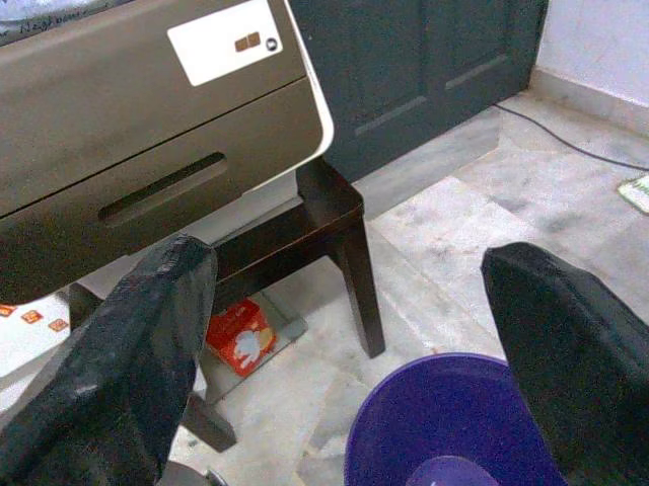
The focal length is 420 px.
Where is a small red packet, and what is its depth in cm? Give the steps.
Pixel: (241, 336)
Edge pixels: (220, 357), (261, 311)
Size in the image = sqrt((261 - 220)**2 + (357 - 311)**2) = 62 px
Actual size ~ 10.7 cm
Depth = focal length * actual size / size in the image = 420 * 10.7 / 62 = 72.5 cm
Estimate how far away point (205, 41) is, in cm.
36.5
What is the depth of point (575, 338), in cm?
6.9
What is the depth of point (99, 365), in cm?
5.8
